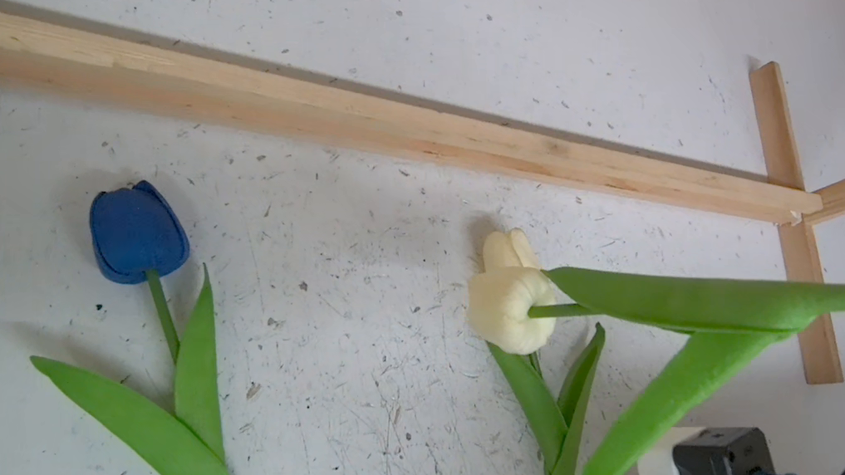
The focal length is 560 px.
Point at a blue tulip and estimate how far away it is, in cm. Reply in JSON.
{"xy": [140, 232], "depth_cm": 24.2}
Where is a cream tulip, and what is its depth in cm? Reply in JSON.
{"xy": [532, 400], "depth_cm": 33.2}
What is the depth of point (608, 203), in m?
0.409
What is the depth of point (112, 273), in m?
0.242
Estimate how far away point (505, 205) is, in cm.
36.8
